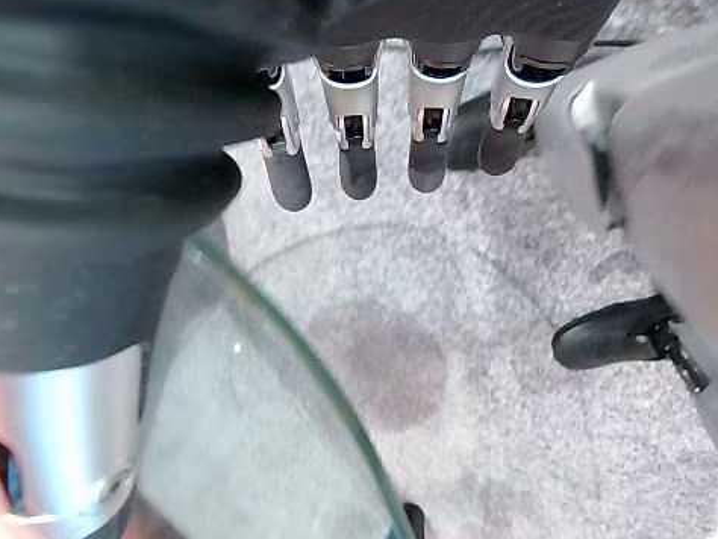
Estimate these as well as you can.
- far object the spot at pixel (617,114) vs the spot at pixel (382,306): The spot at pixel (382,306)
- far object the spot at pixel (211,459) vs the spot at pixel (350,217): The spot at pixel (350,217)
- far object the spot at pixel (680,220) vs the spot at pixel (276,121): The spot at pixel (680,220)
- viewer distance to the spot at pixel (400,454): 749mm
